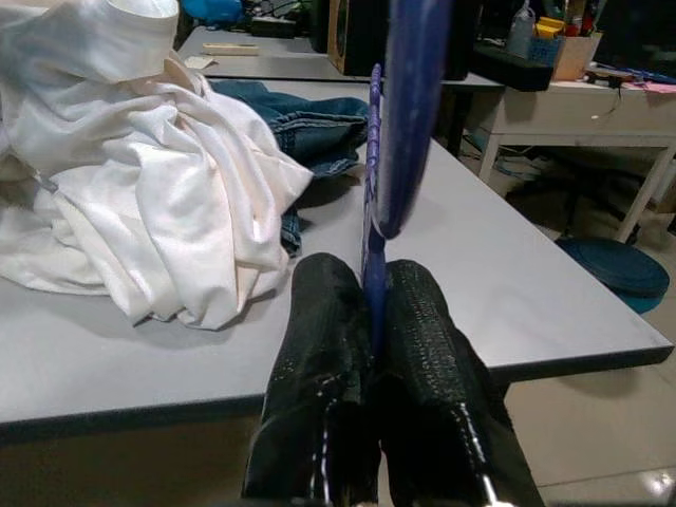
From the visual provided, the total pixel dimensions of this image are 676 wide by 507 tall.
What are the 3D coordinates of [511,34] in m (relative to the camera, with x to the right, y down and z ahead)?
(0.403, -0.498, 0.993)

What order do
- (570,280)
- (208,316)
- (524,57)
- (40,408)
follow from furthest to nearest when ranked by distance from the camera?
(524,57) → (570,280) → (208,316) → (40,408)

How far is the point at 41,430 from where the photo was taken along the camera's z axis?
7.14 inches

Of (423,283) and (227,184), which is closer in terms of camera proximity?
(423,283)

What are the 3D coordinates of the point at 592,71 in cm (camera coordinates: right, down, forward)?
(61.8, -43.1, 103.9)

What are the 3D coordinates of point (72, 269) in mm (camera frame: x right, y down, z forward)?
(-151, 13, 240)

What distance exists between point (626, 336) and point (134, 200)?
12.04 inches

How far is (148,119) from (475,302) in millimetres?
237

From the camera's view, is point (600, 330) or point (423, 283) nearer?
point (423, 283)

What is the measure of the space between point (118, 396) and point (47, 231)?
5.15 inches

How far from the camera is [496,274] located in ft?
1.035

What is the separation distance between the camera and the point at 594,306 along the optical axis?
29.2 centimetres

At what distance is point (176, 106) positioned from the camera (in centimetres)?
27.1

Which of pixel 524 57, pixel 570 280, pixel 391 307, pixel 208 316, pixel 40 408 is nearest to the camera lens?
pixel 391 307

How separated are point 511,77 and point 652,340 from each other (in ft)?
2.615

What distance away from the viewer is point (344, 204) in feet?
1.273

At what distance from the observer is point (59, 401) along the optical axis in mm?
188

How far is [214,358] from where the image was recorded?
215mm

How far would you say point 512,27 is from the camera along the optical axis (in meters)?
0.988

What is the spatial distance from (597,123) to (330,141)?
3.079 ft

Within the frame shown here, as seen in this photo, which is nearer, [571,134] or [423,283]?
[423,283]

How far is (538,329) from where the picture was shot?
10.45 inches

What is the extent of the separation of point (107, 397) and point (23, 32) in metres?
0.201
